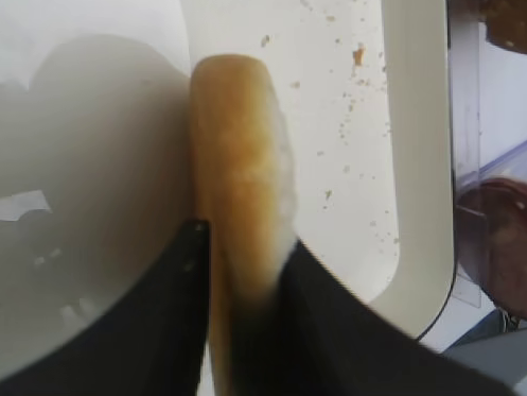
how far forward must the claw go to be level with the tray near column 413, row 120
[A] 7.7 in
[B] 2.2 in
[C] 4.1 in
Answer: C
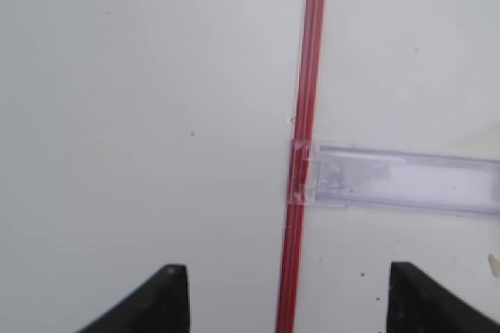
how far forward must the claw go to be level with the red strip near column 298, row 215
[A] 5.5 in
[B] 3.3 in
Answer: A
